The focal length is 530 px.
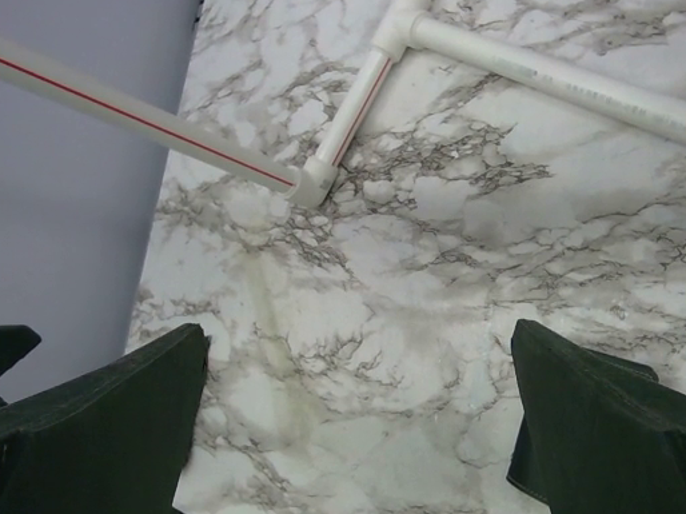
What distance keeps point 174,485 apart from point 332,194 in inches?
17.03

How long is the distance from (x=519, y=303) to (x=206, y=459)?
0.388m

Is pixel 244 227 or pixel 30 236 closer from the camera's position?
pixel 244 227

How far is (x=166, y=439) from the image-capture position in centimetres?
12.1

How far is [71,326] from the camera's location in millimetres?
727

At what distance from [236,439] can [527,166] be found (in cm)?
39.8

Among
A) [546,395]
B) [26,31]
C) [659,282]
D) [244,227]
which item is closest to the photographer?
[546,395]

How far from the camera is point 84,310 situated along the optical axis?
29.08 inches

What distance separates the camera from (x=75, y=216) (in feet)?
2.380

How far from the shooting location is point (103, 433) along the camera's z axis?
9.5 centimetres

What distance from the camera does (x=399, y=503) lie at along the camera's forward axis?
42.2 centimetres

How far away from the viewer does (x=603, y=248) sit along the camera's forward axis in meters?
0.362

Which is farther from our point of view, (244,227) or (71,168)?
(71,168)

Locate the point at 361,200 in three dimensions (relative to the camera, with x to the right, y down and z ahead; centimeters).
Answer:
(1.8, -5.5, 51.6)

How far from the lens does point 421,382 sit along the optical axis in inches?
17.03

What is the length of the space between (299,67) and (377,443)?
16.70 inches

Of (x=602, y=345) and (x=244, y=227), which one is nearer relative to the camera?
(x=602, y=345)

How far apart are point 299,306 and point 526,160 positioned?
0.858 feet

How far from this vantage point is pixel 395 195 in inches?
19.32

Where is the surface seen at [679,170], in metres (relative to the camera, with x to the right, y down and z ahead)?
(0.230, -0.059, 0.341)

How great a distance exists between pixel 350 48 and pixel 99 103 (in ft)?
0.974

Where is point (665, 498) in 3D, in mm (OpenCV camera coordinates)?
(43, 32, 66)

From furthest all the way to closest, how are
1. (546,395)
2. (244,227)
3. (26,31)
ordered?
(26,31)
(244,227)
(546,395)
